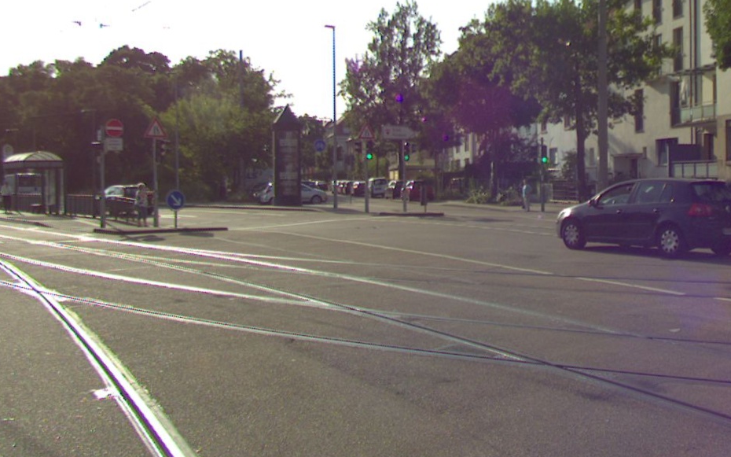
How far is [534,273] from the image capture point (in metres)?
11.6

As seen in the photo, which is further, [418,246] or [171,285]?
[418,246]

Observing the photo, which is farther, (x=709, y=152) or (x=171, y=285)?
(x=709, y=152)

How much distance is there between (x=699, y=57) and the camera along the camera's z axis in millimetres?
38866

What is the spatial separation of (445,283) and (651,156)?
3721cm

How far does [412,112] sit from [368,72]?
513 centimetres

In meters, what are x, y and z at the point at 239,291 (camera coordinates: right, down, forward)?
(-1.59, 0.78, 10.66)

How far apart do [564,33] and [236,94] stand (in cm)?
4177

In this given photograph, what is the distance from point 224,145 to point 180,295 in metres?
45.8

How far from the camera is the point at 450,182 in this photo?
66259 millimetres

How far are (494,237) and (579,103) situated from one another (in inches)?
687

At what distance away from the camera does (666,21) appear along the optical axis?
41999 mm

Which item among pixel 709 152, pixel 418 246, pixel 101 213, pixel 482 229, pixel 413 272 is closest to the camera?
pixel 413 272

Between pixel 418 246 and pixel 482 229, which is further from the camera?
pixel 482 229

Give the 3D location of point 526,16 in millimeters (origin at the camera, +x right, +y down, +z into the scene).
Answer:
(6924, -8872, 32876)

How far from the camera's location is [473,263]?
1325cm

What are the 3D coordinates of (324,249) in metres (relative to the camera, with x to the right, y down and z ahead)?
(-0.79, 0.41, 16.56)

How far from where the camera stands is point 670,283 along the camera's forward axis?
10.2 metres

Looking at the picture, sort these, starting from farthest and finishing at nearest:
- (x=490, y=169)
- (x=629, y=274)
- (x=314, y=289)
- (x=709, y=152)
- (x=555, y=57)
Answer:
(x=490, y=169), (x=709, y=152), (x=555, y=57), (x=629, y=274), (x=314, y=289)

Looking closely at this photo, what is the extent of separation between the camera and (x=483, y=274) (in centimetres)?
1163

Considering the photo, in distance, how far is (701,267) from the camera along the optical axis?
38.7 ft

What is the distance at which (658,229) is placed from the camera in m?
13.9

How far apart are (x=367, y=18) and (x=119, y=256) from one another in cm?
5687
